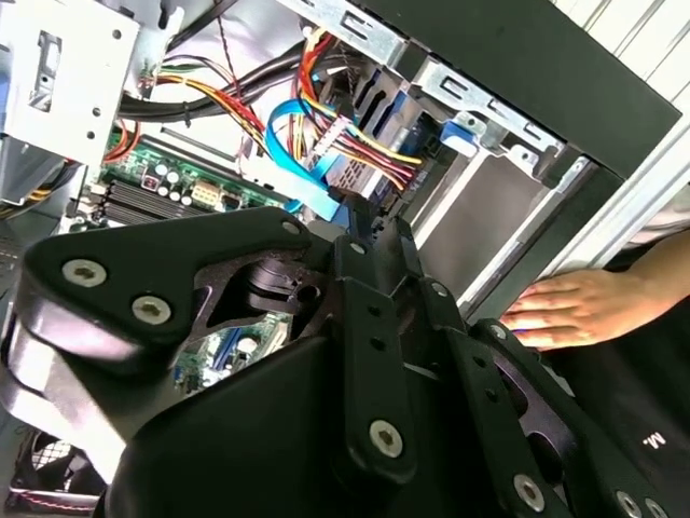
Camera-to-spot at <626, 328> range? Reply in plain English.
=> It's 45.0 cm away.
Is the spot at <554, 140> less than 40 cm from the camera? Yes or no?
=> Yes
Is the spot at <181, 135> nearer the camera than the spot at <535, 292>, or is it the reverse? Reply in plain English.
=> Pretty sure it's the spot at <181, 135>.
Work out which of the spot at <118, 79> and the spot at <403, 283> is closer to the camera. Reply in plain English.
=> I'd say the spot at <403, 283>.
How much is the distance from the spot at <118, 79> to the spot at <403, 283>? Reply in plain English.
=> approx 12.9 cm
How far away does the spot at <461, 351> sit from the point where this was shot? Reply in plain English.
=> It's roughly 9.5 cm from the lens.
